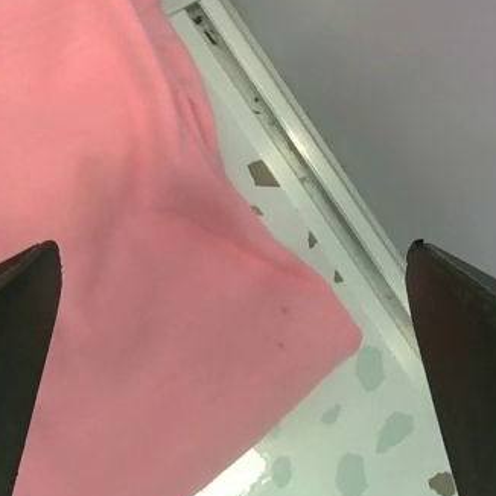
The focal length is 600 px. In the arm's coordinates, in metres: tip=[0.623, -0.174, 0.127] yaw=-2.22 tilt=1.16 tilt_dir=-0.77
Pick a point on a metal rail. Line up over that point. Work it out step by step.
Metal rail: pixel (271, 117)
Going straight down, the gripper lands at: (170, 292)
Offset right in the image ≈ 0.049 m
Offset up in the image ≈ 0.085 m
Image right, in the arm's axes = (cos(yaw), sin(yaw)) = (cos(-2.22), sin(-2.22)) = (-0.605, -0.797)
Image up, in the arm's axes = (-sin(yaw), cos(yaw)) = (0.797, -0.605)
Move = offset right × image right + offset up × image up = 0.049 × (-0.605, -0.797) + 0.085 × (0.797, -0.605) = (0.038, -0.090) m
Goal = tip + move = (0.623, -0.174) + (0.038, -0.090) = (0.661, -0.264) m
Length of the move = √(0.038² + (-0.090)²) = 0.098 m
Lined up before moving (within 0.02 m)? 0.098 ≥ 0.02, so no
